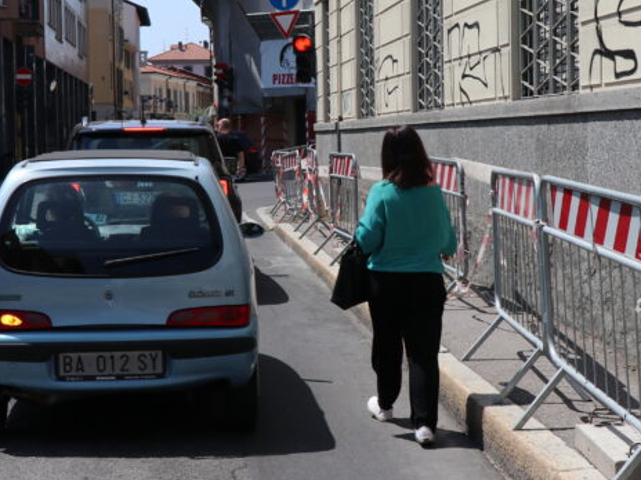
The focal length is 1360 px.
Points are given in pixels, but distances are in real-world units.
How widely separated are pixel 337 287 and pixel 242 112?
50.0m

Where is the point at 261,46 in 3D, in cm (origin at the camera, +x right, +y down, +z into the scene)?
(-222, -738, 5181)

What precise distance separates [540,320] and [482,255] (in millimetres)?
2810

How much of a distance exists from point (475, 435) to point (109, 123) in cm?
564

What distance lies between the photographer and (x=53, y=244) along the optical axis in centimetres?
697

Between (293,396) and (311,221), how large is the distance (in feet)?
35.4

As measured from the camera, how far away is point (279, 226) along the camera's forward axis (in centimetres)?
2072

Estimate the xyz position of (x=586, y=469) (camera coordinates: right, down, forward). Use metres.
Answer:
(1.11, 0.96, 5.67)

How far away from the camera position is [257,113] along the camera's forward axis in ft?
186

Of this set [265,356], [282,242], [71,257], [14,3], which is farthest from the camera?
[14,3]

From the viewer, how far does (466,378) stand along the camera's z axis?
306 inches

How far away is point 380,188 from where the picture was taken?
707 centimetres

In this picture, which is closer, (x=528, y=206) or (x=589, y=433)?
(x=589, y=433)

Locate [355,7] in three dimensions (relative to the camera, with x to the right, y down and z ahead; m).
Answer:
(0.57, -3.76, 21.95)

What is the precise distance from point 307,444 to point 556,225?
168 centimetres

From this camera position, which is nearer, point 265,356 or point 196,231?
point 196,231

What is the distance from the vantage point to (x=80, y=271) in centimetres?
689

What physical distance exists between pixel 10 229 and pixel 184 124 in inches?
180

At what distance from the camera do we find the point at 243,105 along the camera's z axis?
56.4 metres

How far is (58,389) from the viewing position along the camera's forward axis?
679 centimetres

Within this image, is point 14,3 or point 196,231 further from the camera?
point 14,3

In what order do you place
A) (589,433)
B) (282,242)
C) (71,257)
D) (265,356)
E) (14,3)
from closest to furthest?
(589,433)
(71,257)
(265,356)
(282,242)
(14,3)

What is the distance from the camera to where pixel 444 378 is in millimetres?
7999
